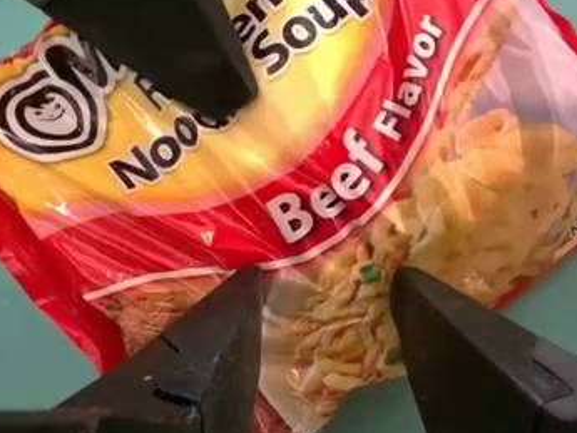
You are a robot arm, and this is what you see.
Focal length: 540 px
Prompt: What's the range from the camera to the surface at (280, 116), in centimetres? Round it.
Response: 10 centimetres

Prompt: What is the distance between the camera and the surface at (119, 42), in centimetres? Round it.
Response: 9 centimetres

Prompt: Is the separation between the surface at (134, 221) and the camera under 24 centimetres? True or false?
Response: true

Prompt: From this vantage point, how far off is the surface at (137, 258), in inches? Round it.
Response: 4 inches

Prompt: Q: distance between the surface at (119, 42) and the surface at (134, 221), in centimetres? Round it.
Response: 3 centimetres

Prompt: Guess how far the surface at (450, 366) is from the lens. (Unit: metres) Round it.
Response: 0.08 metres

